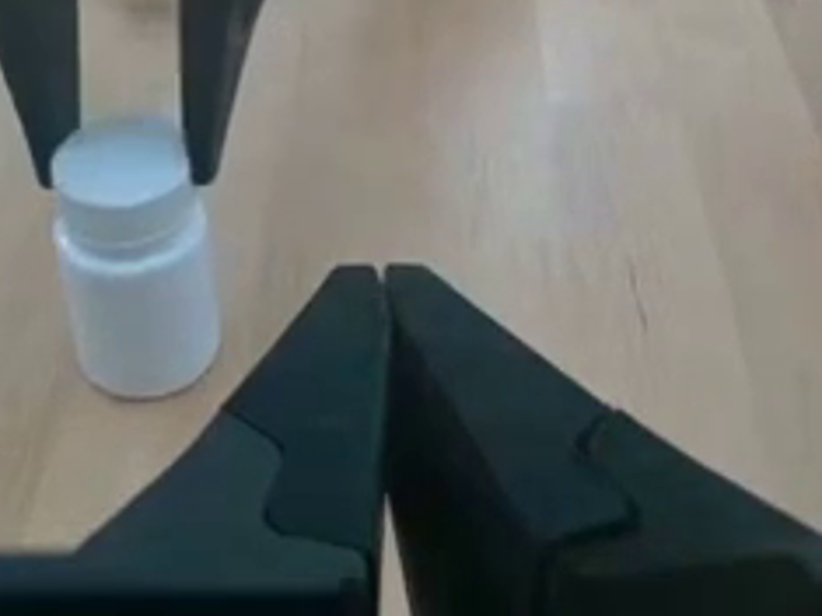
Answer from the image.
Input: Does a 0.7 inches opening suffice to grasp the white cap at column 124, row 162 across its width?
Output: No.
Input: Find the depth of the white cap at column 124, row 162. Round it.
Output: 11 inches.
